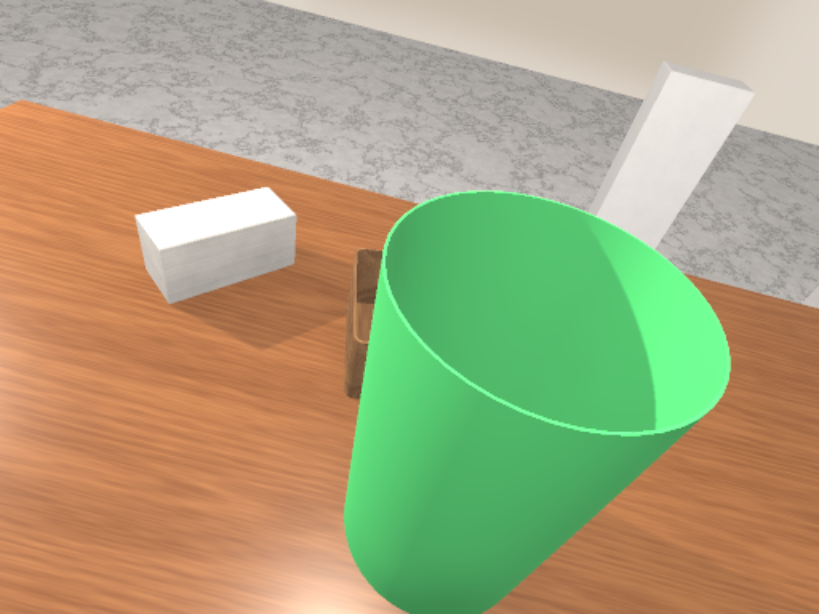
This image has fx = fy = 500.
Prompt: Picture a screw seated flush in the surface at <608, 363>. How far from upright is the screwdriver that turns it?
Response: 88°

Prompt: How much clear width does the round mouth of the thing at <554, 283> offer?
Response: 12.3 cm

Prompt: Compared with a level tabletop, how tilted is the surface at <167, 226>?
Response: 0°

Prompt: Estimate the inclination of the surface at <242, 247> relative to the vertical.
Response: 0°

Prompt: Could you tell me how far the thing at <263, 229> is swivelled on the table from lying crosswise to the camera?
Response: 40°

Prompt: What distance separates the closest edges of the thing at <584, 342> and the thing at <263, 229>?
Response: 18.8 cm

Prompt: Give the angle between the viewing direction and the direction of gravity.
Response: 48°

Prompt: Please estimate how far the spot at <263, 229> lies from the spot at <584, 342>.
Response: 26.7 cm

